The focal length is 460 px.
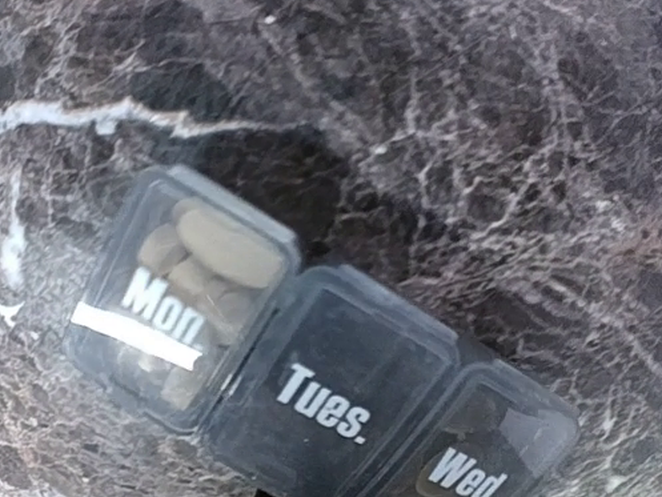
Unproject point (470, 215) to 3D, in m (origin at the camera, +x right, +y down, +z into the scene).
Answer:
(0.027, -0.006, 0.085)

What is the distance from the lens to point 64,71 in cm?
8.2

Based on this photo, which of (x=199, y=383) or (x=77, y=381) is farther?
(x=77, y=381)

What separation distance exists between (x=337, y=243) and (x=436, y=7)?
0.165ft

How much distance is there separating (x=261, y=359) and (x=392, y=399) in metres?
0.021

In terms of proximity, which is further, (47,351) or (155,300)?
(47,351)

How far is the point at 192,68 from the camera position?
0.268 feet

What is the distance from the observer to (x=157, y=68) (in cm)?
8.2

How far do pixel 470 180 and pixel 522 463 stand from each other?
0.176 ft

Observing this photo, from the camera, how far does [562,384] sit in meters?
0.090

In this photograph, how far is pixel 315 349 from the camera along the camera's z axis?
2.60 inches

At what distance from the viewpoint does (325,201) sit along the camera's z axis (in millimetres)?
85

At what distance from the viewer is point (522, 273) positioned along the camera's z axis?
86 millimetres

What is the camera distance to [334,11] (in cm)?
7.9

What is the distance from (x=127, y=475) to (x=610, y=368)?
11.9 cm

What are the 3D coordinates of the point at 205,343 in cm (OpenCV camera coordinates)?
(-1.9, 1.4, 6.6)

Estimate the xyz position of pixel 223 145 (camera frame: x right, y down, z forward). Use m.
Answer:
(-0.020, -0.020, 0.084)

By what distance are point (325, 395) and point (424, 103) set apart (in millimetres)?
55

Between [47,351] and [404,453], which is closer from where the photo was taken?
[404,453]

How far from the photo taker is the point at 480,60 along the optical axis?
80mm

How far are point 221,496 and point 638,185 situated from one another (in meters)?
0.118
